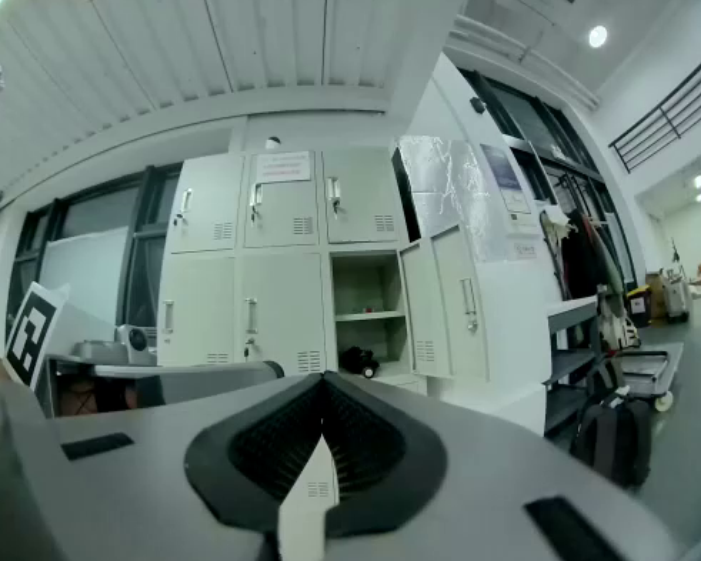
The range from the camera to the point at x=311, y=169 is 77 centimeters.
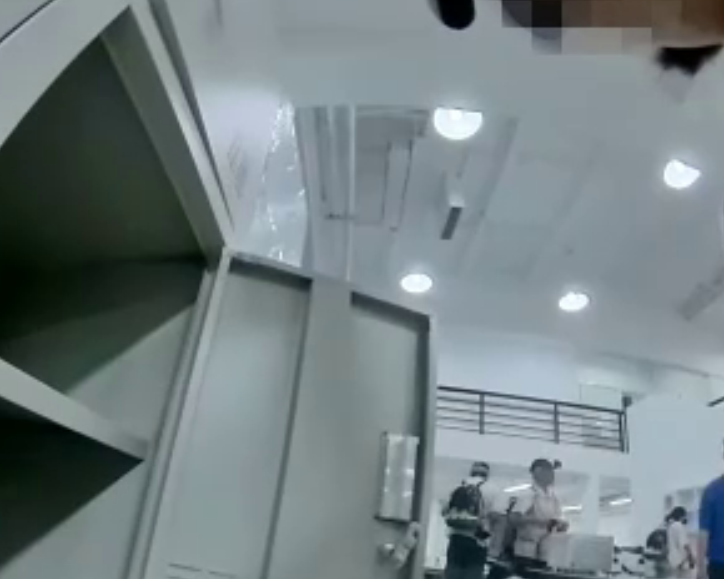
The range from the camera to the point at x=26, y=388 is 16 centimeters.
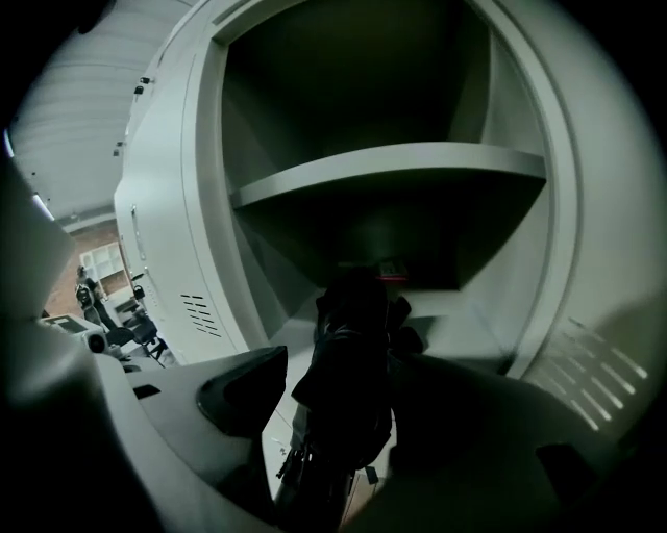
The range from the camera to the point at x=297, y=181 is 13 centimeters.
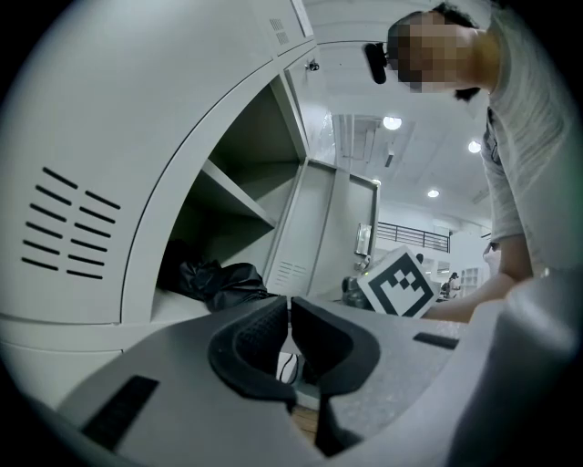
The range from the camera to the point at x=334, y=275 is 34 centimeters.
